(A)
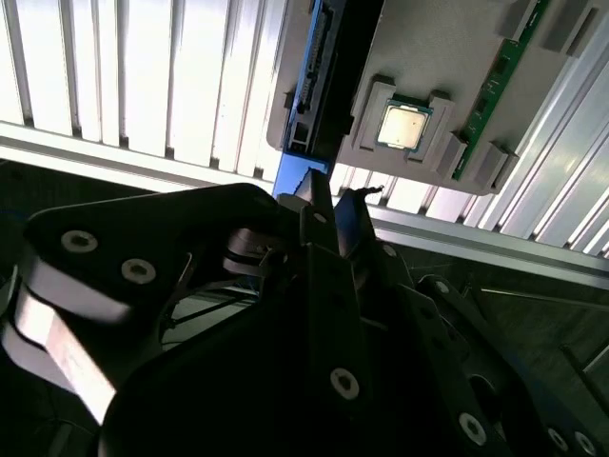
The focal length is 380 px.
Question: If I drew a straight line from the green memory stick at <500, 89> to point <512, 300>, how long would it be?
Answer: 124.9 cm.

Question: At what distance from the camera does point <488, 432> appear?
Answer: 6.6 cm.

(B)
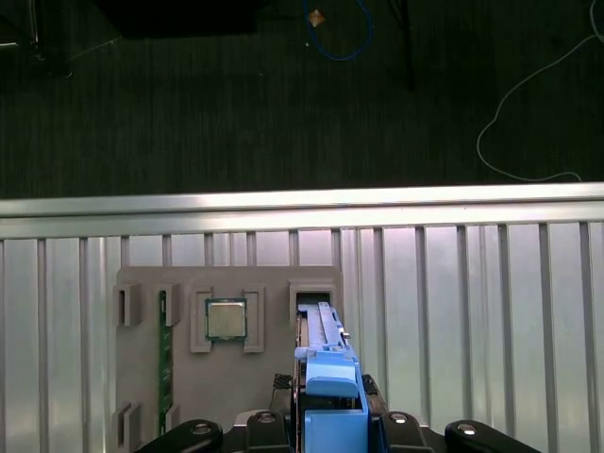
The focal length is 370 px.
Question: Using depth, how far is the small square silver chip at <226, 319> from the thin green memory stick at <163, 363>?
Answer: 6.5 cm.

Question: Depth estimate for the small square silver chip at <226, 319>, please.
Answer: 32.8 cm.

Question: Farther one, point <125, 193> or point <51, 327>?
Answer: Point <125, 193>.

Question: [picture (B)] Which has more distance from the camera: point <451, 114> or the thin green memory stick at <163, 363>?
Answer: Point <451, 114>.

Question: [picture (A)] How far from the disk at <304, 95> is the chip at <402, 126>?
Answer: 16.1 cm.

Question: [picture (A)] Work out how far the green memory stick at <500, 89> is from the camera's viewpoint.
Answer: 26.6 cm.

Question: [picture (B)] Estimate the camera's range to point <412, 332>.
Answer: 34.8 cm.

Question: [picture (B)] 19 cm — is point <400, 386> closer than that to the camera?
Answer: No.

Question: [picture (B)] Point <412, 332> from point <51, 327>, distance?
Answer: 33.7 cm.

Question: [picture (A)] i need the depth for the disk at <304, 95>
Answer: 15.3 cm.

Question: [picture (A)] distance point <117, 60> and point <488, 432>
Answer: 32.8 cm.

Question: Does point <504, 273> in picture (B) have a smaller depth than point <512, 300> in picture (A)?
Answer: Yes.

